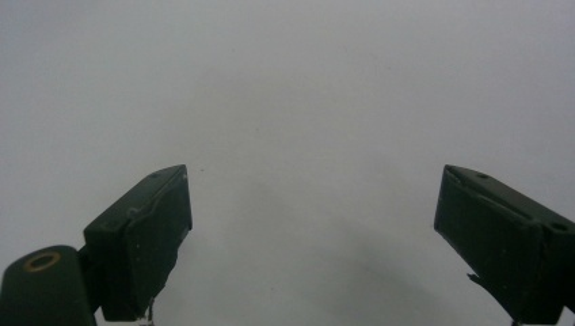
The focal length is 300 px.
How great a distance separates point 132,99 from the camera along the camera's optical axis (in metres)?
0.14

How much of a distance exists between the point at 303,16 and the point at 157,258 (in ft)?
0.56

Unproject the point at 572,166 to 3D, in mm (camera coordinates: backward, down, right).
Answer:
(-157, 2, 153)

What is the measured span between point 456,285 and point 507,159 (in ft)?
0.26

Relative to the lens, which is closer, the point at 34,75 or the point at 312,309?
the point at 312,309

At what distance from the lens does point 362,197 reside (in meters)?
0.13

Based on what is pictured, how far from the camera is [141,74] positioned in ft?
0.50

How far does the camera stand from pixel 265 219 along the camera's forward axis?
0.12 m

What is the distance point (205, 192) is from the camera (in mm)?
126

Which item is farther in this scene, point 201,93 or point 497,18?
point 497,18

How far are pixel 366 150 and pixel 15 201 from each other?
0.15 meters

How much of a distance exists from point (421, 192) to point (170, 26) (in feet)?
0.54

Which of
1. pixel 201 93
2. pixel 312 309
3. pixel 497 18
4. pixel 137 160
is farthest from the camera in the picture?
pixel 497 18

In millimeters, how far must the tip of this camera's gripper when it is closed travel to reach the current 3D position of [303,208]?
20

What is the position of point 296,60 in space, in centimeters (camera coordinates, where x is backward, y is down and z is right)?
(-17.0, -5.9, 0.5)

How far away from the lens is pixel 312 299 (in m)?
0.11

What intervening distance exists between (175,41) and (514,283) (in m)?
0.18

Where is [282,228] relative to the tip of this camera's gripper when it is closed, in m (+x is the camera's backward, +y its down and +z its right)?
(-0.009, 0.021, -0.011)

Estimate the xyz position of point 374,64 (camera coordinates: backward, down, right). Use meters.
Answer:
(-0.175, -0.058, 0.052)

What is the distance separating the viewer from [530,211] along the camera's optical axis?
0.06 m

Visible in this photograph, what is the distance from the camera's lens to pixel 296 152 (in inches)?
5.49

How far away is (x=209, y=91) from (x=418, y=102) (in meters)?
0.11

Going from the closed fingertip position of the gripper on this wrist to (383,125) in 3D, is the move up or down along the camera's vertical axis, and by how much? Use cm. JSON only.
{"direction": "up", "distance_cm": 2.6}

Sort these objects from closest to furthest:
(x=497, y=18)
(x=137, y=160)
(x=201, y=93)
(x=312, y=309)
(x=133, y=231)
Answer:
(x=133, y=231) < (x=312, y=309) < (x=137, y=160) < (x=201, y=93) < (x=497, y=18)

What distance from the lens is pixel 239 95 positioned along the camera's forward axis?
0.499ft

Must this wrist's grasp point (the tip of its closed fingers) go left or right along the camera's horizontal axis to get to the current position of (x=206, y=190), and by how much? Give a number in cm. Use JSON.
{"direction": "left", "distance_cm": 4.3}
